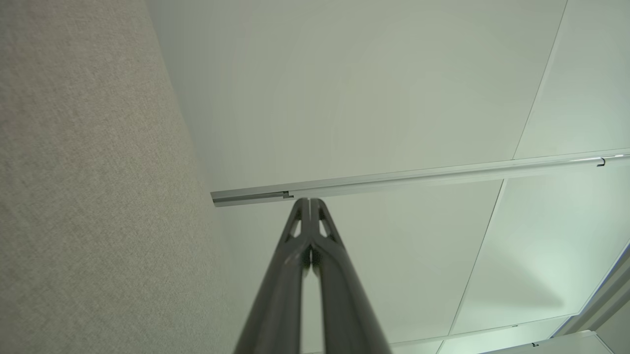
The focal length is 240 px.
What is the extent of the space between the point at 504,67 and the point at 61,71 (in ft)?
2.85

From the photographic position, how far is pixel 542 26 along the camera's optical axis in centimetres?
58.5

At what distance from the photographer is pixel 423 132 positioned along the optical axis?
70.7cm

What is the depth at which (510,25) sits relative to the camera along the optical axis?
581mm

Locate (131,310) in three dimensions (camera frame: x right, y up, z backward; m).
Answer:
(-0.158, -0.109, -0.203)

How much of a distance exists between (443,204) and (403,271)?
348 mm

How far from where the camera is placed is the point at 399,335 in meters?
1.28

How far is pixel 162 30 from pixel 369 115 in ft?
1.75

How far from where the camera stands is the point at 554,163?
2.648ft

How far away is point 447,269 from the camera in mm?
1040

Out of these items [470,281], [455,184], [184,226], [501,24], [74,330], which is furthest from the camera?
[470,281]

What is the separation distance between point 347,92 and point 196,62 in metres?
0.38

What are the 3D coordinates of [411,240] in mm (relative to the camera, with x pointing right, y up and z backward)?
(378, -212, -931)

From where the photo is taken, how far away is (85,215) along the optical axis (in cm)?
17.2

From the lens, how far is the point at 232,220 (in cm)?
81.4

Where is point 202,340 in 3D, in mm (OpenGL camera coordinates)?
(-148, -208, -316)

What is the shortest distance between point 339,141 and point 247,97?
27.6 cm

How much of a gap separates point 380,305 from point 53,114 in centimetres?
124.4

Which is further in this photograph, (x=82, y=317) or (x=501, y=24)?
(x=501, y=24)

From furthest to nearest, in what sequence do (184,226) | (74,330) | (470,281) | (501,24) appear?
(470,281) > (501,24) > (184,226) > (74,330)

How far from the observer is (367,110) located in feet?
2.17

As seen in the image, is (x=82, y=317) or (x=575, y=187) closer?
(x=82, y=317)

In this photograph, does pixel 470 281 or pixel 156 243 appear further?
pixel 470 281
